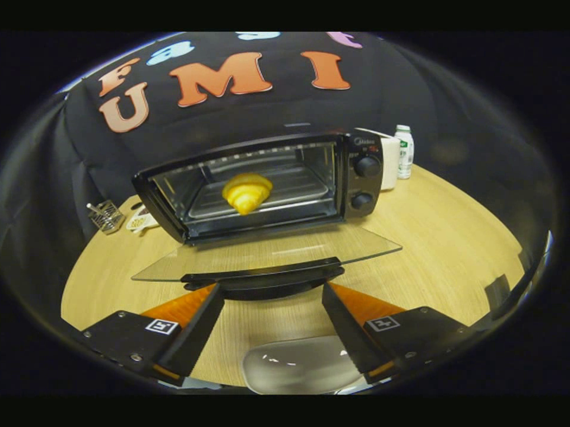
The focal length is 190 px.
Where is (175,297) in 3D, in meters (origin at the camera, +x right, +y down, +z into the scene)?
(-0.175, 0.154, 0.248)

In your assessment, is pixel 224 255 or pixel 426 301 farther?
pixel 224 255

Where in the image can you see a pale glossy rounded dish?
[297,364]

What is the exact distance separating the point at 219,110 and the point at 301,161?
1.527ft

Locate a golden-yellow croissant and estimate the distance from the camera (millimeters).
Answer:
(247,191), 281 millimeters

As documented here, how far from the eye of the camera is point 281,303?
230mm

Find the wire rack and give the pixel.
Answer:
(297,189)

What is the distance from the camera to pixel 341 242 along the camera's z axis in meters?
0.308

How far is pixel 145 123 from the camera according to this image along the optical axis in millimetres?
595

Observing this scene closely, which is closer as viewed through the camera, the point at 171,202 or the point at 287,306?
the point at 287,306

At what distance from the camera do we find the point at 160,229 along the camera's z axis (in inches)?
16.43

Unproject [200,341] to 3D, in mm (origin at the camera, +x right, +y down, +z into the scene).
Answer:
(-48, 86, 81)

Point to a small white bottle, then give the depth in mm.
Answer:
(405, 152), 429 mm

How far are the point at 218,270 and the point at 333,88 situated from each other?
80.5 centimetres

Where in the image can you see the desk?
(451, 249)

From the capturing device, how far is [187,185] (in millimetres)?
349

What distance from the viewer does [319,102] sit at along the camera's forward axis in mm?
644

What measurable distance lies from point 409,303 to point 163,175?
1.313 ft

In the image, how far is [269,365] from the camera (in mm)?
151

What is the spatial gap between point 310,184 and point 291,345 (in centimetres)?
30.0

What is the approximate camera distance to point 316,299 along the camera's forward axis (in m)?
0.227

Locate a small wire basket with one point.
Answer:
[105, 216]

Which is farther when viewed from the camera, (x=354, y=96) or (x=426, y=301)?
(x=354, y=96)
